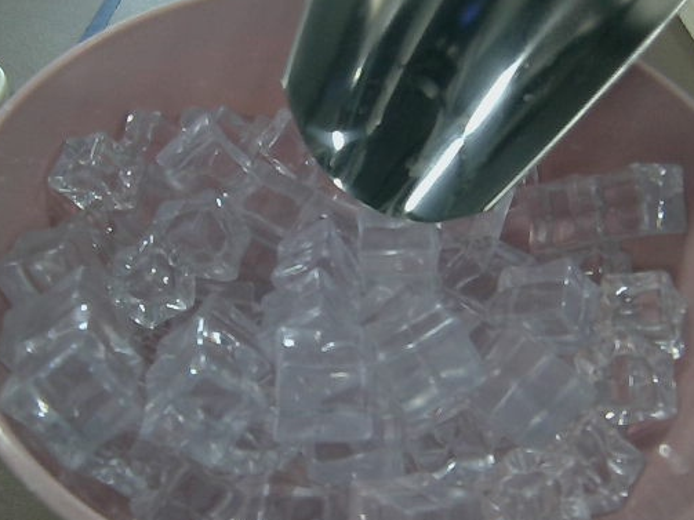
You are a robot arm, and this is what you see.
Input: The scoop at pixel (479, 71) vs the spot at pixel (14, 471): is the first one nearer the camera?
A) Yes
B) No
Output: B
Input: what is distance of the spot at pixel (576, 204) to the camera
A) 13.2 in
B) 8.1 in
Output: B
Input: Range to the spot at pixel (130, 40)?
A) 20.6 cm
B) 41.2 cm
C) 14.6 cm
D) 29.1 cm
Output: A
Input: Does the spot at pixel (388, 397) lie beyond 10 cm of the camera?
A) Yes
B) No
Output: A
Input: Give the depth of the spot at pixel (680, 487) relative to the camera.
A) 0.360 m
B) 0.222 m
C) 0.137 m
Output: C
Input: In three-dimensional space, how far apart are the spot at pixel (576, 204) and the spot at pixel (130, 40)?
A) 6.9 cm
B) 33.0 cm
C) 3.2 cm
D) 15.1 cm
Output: D
